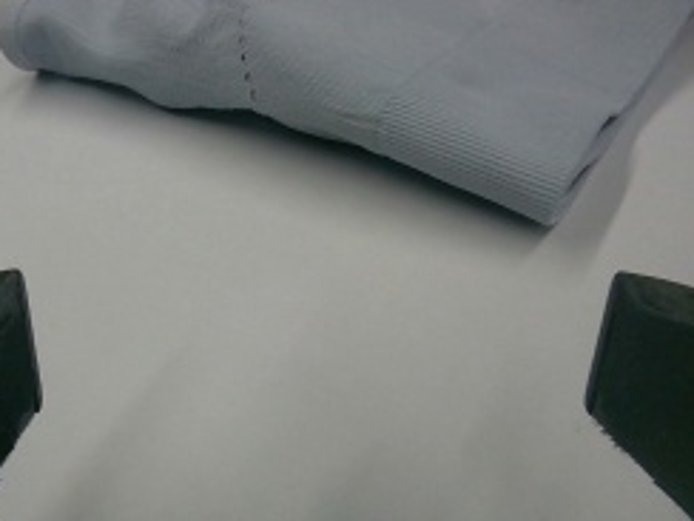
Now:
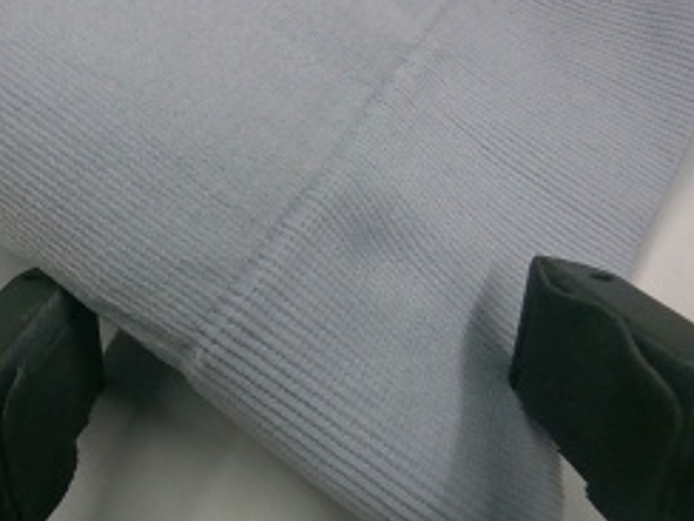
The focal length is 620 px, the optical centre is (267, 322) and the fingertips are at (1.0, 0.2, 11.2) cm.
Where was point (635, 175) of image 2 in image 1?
[626, 69]
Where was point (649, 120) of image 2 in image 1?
[636, 46]
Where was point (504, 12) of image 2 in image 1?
[549, 8]
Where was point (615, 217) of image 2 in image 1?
[612, 87]
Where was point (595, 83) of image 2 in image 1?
[603, 34]
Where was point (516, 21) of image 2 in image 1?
[555, 11]
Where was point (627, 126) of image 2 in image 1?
[621, 50]
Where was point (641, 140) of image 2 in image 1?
[630, 55]
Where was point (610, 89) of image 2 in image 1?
[611, 36]
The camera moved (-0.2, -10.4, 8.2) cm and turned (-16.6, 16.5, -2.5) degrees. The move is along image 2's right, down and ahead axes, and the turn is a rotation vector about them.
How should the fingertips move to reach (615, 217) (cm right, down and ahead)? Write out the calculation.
In image 1: (612, 87)
Lens distortion: small
Corrected for the turn = (612, 87) rotated by (16.6, -16.5, 2.5) degrees = (453, -92)
Disparity in y = -92 - 217 = -309 px
Pixels from centre = -92 - 322 = -414 px
Depth = (focal length × move down - pixels from centre × move ahead) / disparity = (620 × (-10.4) - (-414) × 8.2) / (-309) = (-6448 - (-3394.8)) / (-309) = -3053.2 / (-309) = 9.9 cm
Right of the camera = (x - centre x) × depth / focal length = (615 - 267) × 9.9 / 620 = 5.6 cm
Down from the camera = (y - centre y) × depth / focal length = (217 - 322) × 9.9 / 620 = -1.7 cm
Offset = (right, down, depth) - fingertips = (5.6, -1.7, 9.9) - (1.0, 0.2, 11.2) = (4.6, -1.9, -1.3) cm
Between the fingers? no
